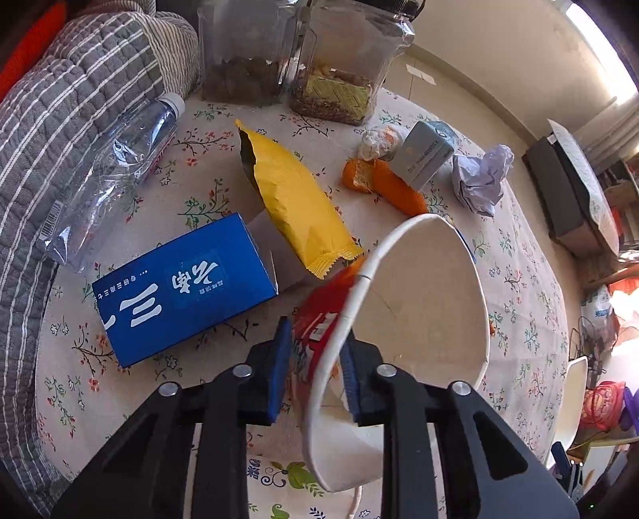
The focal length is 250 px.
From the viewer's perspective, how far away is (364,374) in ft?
0.26

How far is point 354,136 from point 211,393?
0.26m

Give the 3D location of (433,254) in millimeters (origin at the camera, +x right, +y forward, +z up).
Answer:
(70, 134, 6)

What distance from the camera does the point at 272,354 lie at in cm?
8.7

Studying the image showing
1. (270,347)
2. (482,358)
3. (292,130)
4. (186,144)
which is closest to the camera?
(270,347)

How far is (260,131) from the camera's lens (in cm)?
21.0

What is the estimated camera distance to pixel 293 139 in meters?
0.21

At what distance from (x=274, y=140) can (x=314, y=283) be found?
0.464 feet

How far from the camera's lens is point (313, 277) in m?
0.18

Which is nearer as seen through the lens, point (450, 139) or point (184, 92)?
point (450, 139)

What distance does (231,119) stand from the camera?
209 millimetres

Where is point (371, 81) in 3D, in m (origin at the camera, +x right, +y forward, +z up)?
(0.059, 0.198, 0.189)

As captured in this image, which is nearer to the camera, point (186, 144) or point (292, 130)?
point (186, 144)

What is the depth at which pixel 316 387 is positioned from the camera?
2.84 inches

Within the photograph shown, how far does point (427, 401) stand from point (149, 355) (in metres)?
0.13

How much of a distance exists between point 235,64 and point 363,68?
128mm

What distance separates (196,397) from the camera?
68 mm

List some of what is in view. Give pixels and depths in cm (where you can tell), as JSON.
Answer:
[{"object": "noodle bowl", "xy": [423, 288], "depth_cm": 14.8}, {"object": "bottle", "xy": [107, 175]}]
